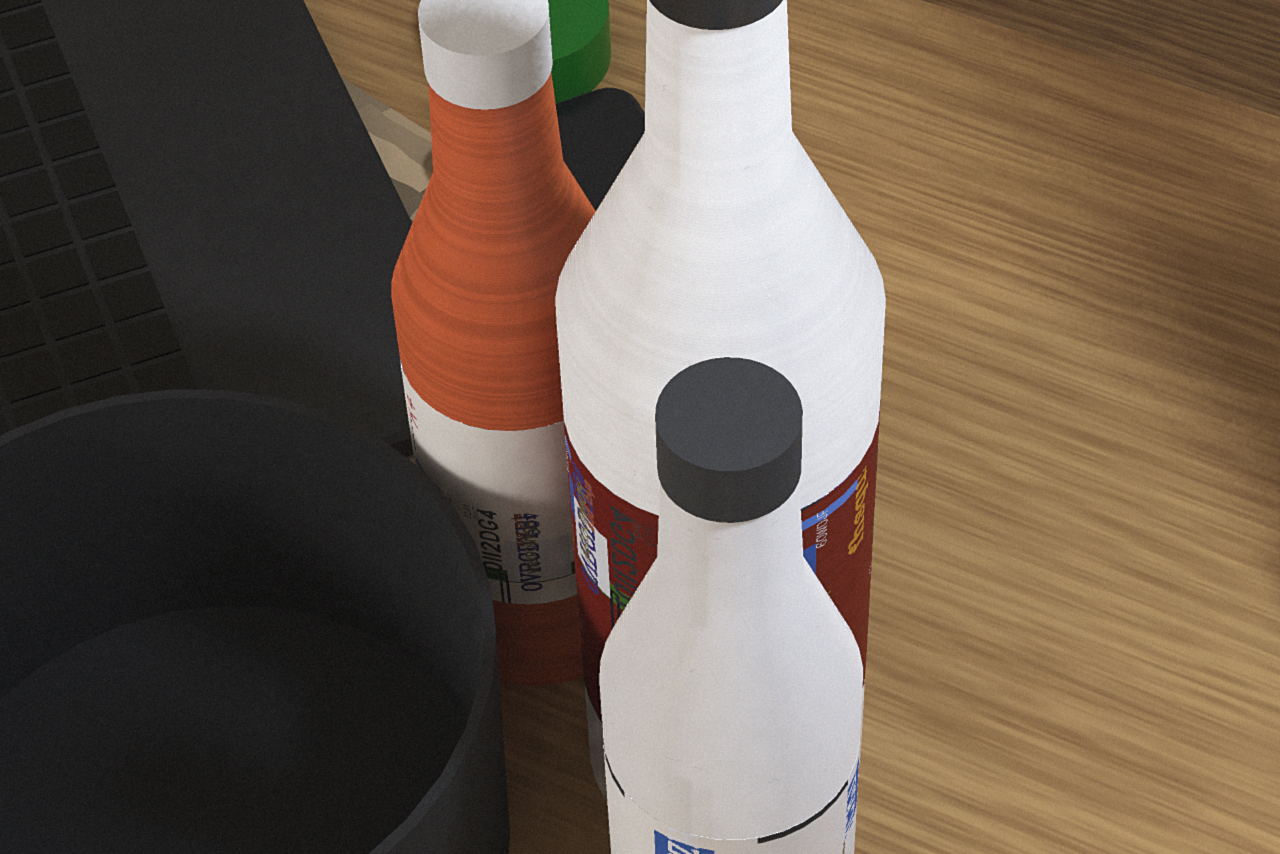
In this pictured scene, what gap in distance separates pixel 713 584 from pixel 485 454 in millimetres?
149

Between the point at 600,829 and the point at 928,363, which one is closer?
the point at 600,829

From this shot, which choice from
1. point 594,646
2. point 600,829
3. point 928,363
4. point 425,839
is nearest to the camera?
point 425,839

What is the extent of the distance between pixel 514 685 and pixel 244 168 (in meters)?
0.216

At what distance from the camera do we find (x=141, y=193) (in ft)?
3.079

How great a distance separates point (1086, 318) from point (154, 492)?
29.8 centimetres

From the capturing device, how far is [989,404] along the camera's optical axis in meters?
0.889

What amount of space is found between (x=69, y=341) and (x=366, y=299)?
92 mm

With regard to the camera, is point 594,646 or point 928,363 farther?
point 928,363

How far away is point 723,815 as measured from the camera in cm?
65.4

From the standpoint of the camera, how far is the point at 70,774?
2.653 ft

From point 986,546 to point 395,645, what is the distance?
0.575 ft

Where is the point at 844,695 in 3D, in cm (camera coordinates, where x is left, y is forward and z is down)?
(-4.6, 65.0, 6.0)

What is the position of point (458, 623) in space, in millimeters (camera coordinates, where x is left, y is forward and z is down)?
(49, 780, 53)

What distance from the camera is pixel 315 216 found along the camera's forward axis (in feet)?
3.051

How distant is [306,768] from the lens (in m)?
0.808

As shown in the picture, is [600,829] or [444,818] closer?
[444,818]

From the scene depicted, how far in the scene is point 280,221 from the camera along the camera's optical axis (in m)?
0.929

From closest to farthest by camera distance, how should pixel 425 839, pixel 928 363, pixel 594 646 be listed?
pixel 425 839, pixel 594 646, pixel 928 363

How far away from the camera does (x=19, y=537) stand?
0.793 metres

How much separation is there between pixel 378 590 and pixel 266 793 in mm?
64

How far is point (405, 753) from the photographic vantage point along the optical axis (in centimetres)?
81.0

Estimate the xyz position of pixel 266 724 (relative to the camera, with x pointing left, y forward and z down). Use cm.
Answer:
(10.5, 81.7, 8.3)
